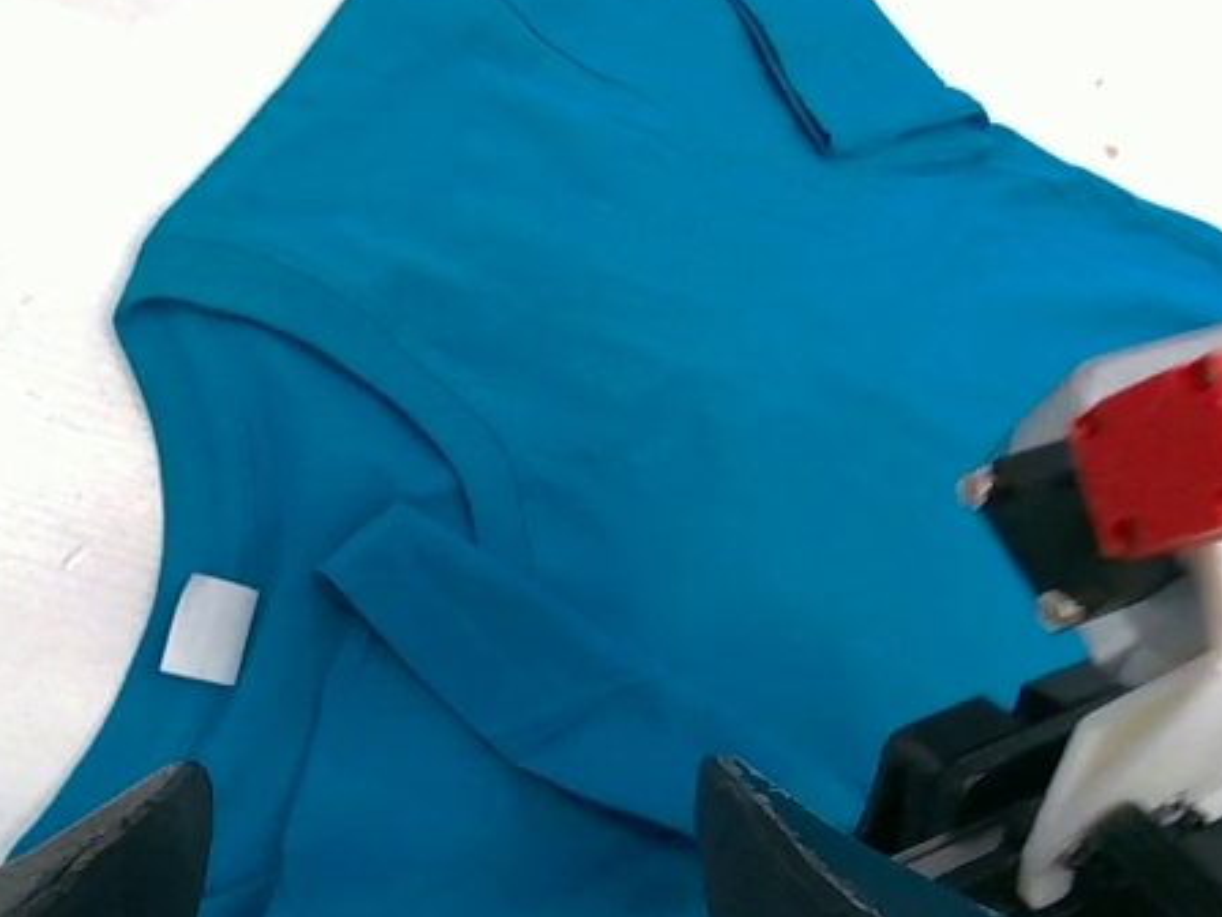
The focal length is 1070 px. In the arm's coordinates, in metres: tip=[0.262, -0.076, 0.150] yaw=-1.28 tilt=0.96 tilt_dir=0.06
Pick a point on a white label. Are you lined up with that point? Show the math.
White label: pixel (214, 618)
Going straight down, the gripper lands at: (311, 733)
Offset right in the image ≈ -0.026 m
Offset up in the image ≈ 0.030 m
Image right, in the arm's axes = (cos(yaw), sin(yaw)) = (cos(-1.28), sin(-1.28)) = (0.287, -0.958)
Image up, in the arm's axes = (-sin(yaw), cos(yaw)) = (0.958, 0.287)
Move = offset right · image right + offset up · image up = -0.026 · (0.287, -0.958) + 0.030 · (0.958, 0.287) = (0.021, 0.034) m
Goal = tip + move = (0.262, -0.076) + (0.021, 0.034) = (0.283, -0.042) m
Distance to move = √(0.021² + 0.034²) = 0.040 m
Lined up (within 0.02 m)? 0.040 ≥ 0.02, so no
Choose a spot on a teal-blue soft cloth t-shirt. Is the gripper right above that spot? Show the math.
Teal-blue soft cloth t-shirt: pixel (579, 347)
Going straight down, the gripper lands at: (311, 733)
Offset right in the image ≈ 0.076 m
Offset up in the image ≈ 0.112 m
Image right, in the arm's axes = (cos(yaw), sin(yaw)) = (cos(-1.28), sin(-1.28)) = (0.287, -0.958)
Image up, in the arm's axes = (-sin(yaw), cos(yaw)) = (0.958, 0.287)
Move = offset right · image right + offset up · image up = 0.076 · (0.287, -0.958) + 0.112 · (0.958, 0.287) = (0.129, -0.041) m
Goal = tip + move = (0.262, -0.076) + (0.129, -0.041) = (0.391, -0.117) m
Distance to move = √(0.129² + (-0.041)²) = 0.135 m
Lined up (within 0.02 m)? 0.135 ≥ 0.02, so no
